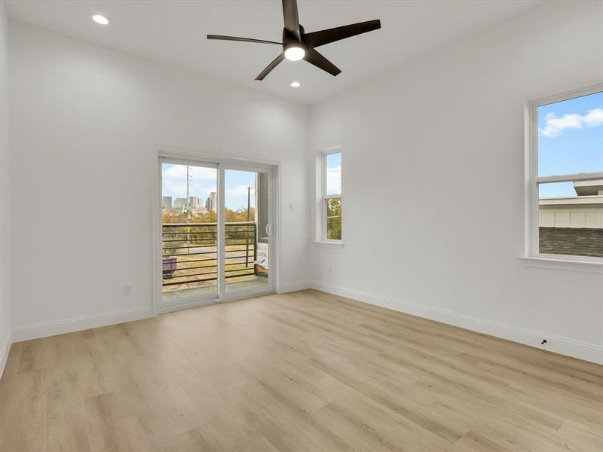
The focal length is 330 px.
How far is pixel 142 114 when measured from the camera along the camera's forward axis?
394cm

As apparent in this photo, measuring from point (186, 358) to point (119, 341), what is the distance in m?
0.88

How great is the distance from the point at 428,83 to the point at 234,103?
2625 mm

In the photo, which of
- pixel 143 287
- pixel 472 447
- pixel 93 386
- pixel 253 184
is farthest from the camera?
pixel 253 184

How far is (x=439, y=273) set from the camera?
3807 millimetres

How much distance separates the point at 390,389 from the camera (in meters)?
2.29

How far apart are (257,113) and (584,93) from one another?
3.83m

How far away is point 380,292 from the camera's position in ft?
14.6

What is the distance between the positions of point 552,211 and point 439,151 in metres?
1.28

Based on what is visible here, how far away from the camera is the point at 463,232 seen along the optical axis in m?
3.59

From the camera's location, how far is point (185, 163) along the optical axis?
4.42m

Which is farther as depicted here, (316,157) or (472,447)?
(316,157)

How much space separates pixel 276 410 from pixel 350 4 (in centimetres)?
338

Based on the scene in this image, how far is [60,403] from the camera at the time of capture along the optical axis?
2141mm

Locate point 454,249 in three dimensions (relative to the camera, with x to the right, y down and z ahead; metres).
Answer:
(1.73, 0.27, 3.66)

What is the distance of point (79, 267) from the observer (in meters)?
3.53

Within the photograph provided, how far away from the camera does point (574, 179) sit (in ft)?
9.50

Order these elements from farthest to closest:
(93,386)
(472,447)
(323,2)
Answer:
(323,2) > (93,386) > (472,447)

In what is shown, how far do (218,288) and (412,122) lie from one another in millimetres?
3452

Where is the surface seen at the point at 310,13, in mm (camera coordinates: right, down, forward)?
(83, -2024, 3107)

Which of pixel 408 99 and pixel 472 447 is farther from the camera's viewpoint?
pixel 408 99

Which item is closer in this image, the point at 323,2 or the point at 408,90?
the point at 323,2

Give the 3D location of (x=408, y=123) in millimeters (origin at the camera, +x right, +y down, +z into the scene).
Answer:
(1352, -1304, 4129)
